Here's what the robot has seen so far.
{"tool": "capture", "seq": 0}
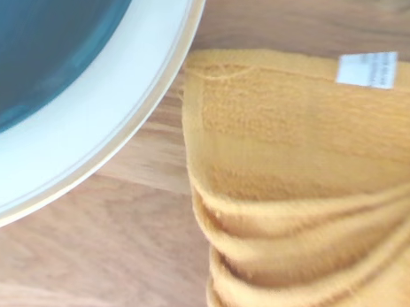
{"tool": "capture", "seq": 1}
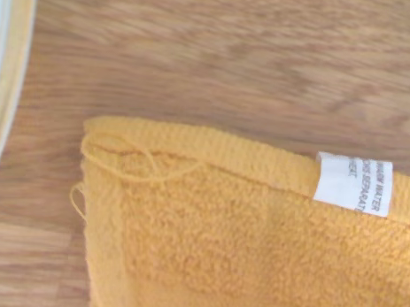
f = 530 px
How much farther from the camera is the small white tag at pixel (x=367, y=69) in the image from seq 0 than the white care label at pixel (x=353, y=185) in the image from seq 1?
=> 8.5 cm
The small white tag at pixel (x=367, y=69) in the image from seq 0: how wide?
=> 1.5 cm
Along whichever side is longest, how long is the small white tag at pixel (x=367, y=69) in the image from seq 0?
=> 2.6 cm
